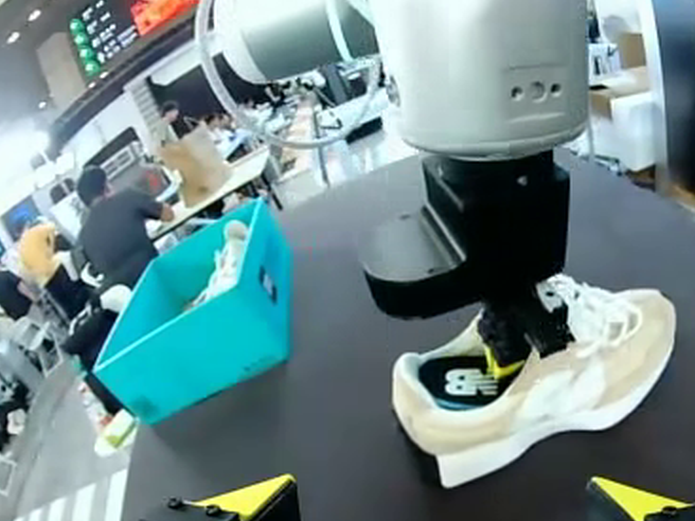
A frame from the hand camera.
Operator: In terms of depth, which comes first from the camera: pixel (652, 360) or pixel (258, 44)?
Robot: Pixel (258, 44).
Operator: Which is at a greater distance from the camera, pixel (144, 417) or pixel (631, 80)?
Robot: Pixel (631, 80).
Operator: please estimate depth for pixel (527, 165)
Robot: 17.2cm.
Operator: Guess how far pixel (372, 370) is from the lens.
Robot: 47.2cm.
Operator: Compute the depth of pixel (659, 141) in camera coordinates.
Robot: 157.2cm.
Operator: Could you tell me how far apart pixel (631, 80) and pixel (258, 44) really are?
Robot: 224.7cm.
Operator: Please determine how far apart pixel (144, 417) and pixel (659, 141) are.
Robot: 236.0cm.
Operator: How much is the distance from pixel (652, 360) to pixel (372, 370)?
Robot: 31.6cm.
